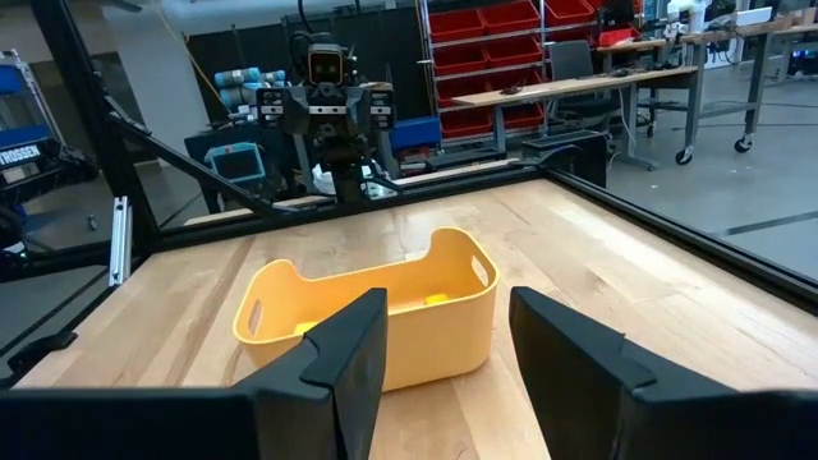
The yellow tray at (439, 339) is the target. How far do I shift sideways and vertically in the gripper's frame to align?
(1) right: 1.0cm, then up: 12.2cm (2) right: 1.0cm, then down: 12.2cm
(2)
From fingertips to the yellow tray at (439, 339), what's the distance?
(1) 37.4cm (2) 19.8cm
(2)
